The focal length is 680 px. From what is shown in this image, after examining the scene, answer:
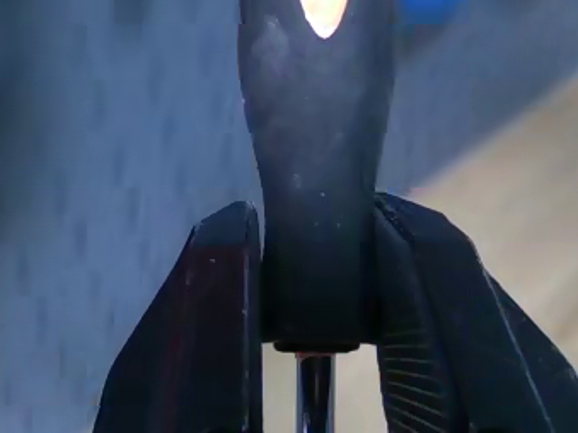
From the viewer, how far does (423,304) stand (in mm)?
73

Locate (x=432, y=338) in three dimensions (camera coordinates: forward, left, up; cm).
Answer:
(7.0, -1.4, -1.2)

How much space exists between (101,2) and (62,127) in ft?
0.145

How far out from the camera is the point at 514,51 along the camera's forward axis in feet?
1.445

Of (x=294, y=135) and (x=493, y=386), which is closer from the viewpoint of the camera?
(x=493, y=386)

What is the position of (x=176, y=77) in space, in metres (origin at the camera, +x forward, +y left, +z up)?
(0.248, 0.042, 0.052)

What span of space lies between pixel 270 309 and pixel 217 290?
0.67 inches

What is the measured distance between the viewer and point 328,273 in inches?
3.50

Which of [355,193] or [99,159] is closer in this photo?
[355,193]

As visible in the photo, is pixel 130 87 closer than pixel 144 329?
No

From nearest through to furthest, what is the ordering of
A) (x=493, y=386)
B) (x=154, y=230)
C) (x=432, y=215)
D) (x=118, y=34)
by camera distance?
(x=493, y=386), (x=432, y=215), (x=118, y=34), (x=154, y=230)

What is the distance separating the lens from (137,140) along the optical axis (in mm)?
249

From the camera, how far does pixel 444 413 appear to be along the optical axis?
0.214 feet

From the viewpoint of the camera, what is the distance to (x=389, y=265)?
84mm

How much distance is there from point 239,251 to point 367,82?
2.9 centimetres

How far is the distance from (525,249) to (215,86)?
0.212 m

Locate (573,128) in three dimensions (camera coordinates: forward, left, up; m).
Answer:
(0.460, -0.191, 0.060)

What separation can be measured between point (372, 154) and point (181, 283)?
0.105ft

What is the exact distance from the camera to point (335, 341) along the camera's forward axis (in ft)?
0.295

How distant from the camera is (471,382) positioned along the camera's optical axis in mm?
66

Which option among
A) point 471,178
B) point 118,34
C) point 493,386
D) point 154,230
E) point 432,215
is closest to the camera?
point 493,386

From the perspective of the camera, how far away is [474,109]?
0.434 m

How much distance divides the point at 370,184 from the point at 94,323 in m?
0.213
